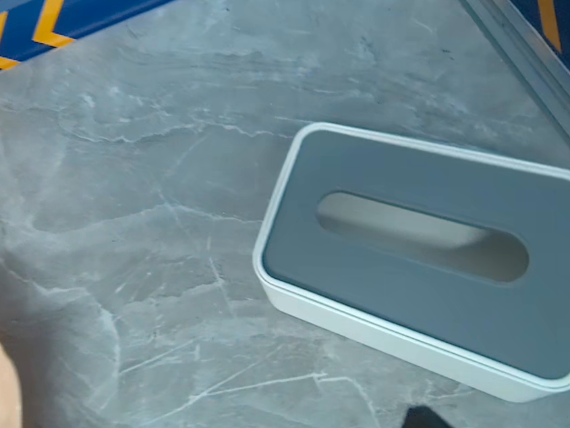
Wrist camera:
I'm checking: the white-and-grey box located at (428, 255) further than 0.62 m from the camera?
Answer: nope
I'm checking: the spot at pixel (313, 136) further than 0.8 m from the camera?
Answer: nope
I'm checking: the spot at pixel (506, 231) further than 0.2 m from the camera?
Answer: yep
